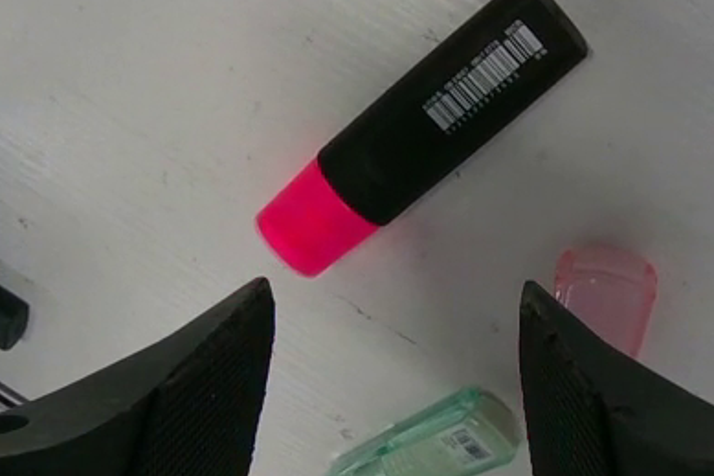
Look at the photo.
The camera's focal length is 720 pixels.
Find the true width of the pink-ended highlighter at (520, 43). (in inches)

1.0

